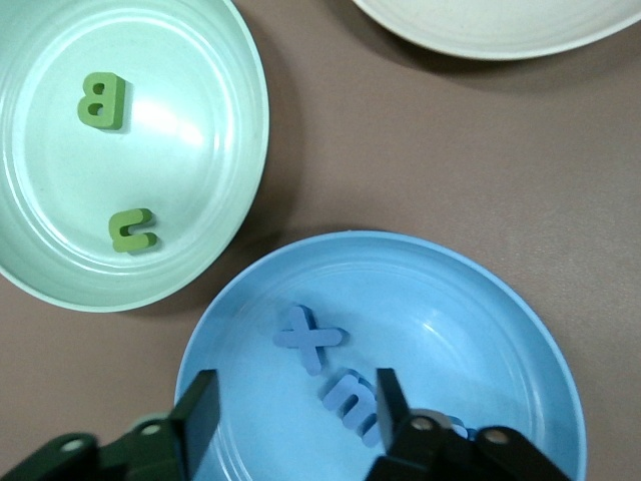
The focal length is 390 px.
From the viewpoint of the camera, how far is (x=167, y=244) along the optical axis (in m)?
0.226

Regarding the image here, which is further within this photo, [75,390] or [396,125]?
[75,390]

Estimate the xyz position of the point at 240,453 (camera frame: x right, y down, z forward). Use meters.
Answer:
(-0.046, 0.120, 0.218)

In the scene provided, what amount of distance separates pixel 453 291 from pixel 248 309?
4.22 inches

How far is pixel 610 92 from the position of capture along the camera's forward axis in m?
0.191

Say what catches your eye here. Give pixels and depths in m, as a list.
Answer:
- blue m-like letter (351, 399): 0.210 m
- blue x-shaped letter (308, 335): 0.207 m
- blue plate (481, 330): 0.195 m

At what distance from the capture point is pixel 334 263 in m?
0.204

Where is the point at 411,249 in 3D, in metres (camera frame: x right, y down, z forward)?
(0.043, 0.003, 0.190)

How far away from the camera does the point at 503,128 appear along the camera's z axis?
199 mm

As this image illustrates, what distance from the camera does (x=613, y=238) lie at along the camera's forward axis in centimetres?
19.2

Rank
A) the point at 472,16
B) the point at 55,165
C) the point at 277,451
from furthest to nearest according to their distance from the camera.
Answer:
1. the point at 55,165
2. the point at 277,451
3. the point at 472,16

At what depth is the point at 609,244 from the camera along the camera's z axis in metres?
0.192

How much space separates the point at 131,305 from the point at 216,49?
0.482ft

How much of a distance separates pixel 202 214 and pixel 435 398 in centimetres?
16.2

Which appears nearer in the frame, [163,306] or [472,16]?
[472,16]

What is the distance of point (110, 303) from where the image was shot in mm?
210

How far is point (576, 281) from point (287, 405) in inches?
6.52

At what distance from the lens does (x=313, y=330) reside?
20.6cm
